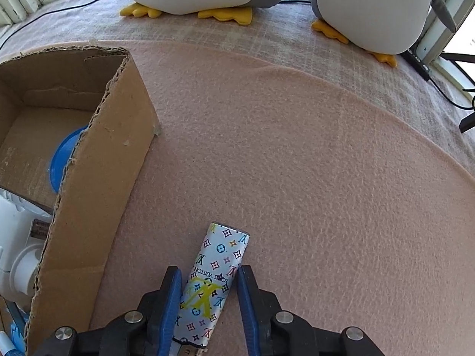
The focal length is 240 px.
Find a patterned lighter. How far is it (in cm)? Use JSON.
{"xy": [223, 247], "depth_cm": 11.7}
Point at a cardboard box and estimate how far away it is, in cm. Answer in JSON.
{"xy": [37, 96], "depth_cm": 14.4}
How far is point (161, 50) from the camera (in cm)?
16.4
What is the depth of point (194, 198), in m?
0.136
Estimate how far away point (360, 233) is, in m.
0.126
